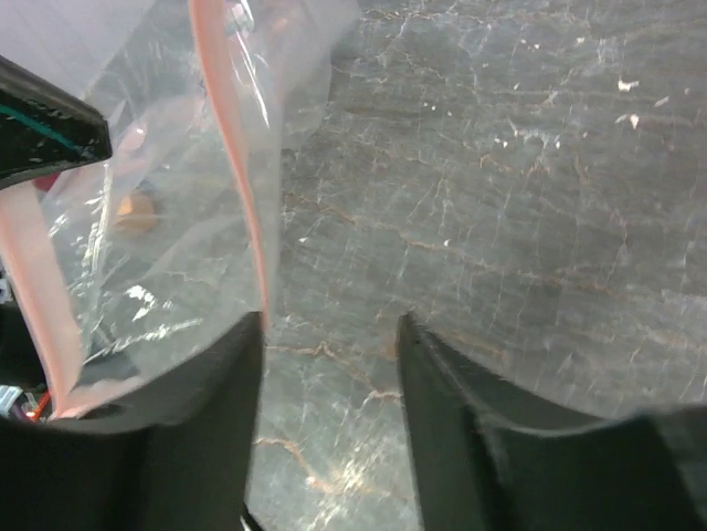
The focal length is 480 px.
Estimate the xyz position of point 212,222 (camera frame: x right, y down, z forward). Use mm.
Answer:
(-116, -35, 389)

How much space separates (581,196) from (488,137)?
7.1 cm

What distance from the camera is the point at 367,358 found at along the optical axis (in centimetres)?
30.1

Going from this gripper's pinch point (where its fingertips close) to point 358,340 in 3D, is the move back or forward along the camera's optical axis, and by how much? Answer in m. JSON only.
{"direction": "forward", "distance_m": 0.159}

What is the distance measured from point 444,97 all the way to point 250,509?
306mm

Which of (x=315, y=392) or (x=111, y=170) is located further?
(x=111, y=170)

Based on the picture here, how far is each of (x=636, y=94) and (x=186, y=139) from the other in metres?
0.352

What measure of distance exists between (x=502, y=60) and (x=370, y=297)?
0.186 meters

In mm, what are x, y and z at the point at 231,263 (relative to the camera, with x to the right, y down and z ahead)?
(-95, -1, 369)

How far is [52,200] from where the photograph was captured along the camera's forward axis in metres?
0.480

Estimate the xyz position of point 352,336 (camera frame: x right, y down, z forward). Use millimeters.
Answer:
(-1, 46, 310)

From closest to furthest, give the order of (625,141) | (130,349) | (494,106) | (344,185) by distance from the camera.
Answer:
(625,141) < (494,106) < (344,185) < (130,349)

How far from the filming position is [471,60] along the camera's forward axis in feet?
1.120

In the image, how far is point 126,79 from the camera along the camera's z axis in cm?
50.2

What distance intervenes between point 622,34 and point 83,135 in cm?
31.6

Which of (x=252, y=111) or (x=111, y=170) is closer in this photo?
(x=252, y=111)

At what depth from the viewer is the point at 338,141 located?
36.5 cm

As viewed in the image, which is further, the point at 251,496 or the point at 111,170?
the point at 111,170

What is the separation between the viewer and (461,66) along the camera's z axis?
0.343 m

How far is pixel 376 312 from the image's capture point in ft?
1.015

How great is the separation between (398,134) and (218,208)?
15.8cm

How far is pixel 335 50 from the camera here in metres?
0.397

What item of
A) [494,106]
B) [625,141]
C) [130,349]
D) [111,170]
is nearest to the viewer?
[625,141]

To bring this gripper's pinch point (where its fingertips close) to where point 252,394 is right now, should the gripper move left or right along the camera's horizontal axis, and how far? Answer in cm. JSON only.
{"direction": "left", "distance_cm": 1.9}

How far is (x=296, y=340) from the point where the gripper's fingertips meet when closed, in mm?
182

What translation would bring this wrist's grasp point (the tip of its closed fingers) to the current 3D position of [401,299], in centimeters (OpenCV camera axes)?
(3.8, 0.4, 15.6)

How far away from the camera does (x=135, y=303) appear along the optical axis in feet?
1.295
